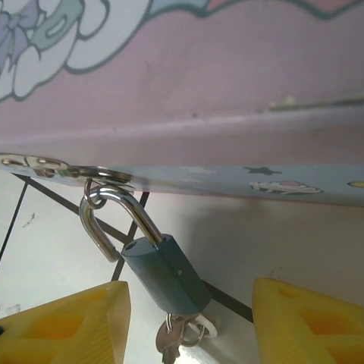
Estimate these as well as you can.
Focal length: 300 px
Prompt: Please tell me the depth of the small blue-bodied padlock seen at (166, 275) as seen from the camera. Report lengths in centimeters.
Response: 8.7 cm.

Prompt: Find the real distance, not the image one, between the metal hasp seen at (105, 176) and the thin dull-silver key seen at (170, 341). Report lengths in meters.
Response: 0.061 m.

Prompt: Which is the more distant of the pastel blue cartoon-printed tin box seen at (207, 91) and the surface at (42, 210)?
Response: The surface at (42, 210).

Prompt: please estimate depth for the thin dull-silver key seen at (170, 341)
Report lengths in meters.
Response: 0.102 m.

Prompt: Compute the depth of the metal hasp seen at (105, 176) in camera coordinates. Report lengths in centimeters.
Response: 8.9 cm.

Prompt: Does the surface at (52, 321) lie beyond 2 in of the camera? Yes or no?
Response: Yes.

